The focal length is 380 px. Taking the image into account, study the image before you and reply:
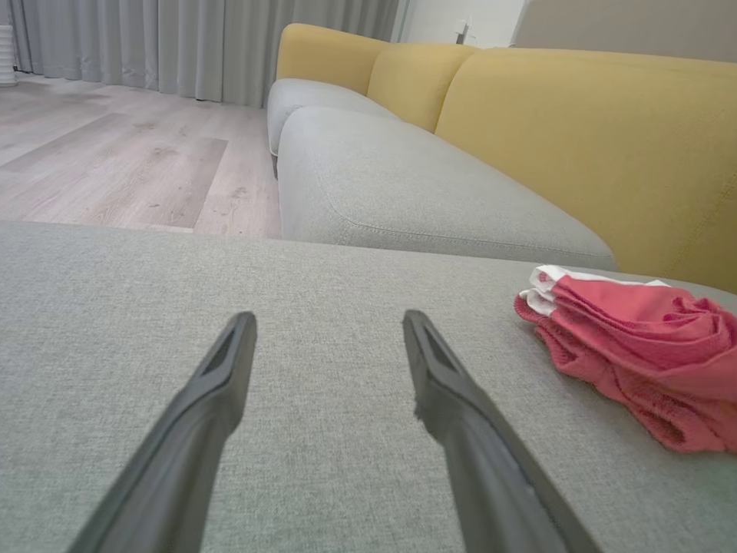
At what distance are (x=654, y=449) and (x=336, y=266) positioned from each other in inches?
9.60

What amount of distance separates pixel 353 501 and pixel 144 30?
3772 millimetres

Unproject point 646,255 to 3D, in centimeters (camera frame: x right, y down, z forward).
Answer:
(50.6, -3.8, 73.3)

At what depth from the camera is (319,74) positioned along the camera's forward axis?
8.253 ft

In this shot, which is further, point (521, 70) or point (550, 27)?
point (550, 27)

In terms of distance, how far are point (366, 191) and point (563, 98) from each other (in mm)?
653

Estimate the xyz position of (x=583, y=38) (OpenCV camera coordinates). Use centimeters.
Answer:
(71.4, -79.8, 133.5)

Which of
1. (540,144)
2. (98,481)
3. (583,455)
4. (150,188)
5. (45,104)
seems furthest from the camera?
(45,104)

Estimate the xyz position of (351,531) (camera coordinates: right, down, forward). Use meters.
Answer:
(-0.006, 0.099, 0.140)

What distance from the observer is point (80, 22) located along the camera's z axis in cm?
264.6

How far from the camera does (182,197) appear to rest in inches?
50.93

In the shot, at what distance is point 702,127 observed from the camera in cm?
66.8

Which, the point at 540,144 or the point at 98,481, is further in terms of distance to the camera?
the point at 540,144

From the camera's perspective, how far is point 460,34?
2.143 m

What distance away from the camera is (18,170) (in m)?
1.178

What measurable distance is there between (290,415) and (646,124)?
88.1 cm

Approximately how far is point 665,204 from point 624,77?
0.317 metres

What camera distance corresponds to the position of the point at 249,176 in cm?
164.6

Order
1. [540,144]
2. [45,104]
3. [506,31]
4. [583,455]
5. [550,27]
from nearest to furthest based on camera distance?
1. [583,455]
2. [540,144]
3. [550,27]
4. [506,31]
5. [45,104]

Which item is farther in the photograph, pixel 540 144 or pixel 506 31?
pixel 506 31

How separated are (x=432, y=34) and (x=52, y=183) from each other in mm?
2341

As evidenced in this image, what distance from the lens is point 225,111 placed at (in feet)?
9.237

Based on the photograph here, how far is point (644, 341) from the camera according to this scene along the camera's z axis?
0.213 meters
